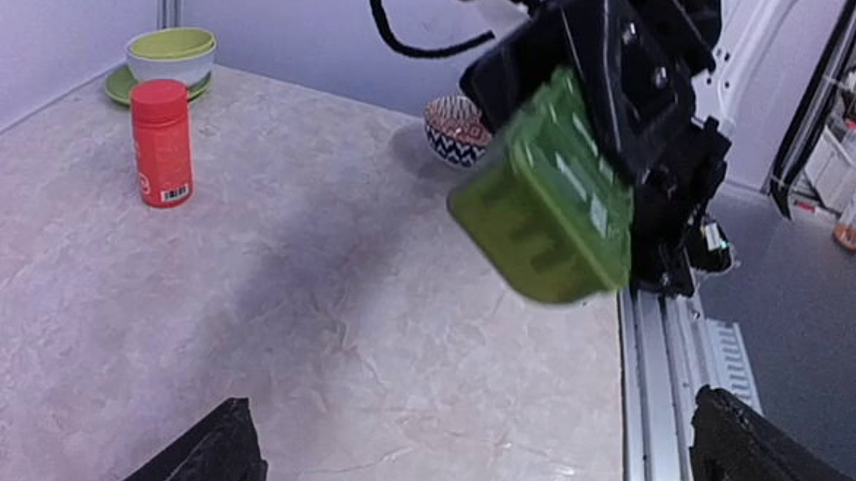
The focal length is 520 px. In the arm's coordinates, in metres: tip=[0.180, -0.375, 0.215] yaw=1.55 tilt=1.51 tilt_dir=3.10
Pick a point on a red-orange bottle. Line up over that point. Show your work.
Red-orange bottle: at (157, 100)
Going straight down, the gripper lands: below the picture
Gap right in the picture ≈ -0.242 m
Gap up in the picture ≈ 0.297 m
Picture right, in the arm's axes = (cos(yaw), sin(yaw)) = (cos(1.55), sin(1.55)) = (0.021, 1.000)
Picture up, in the arm's axes = (-sin(yaw), cos(yaw)) = (-1.000, 0.021)
Move = gap right × picture right + gap up × picture up = -0.242 × (0.021, 1.000) + 0.297 × (-1.000, 0.021) = (-0.302, -0.236) m
Target = tip + move = (0.180, -0.375) + (-0.302, -0.236) = (-0.122, -0.611) m
Length of the move = √((-0.302)² + (-0.236)²) = 0.383 m
Lined up already (within 0.02 m)? 0.383 ≥ 0.02, so no
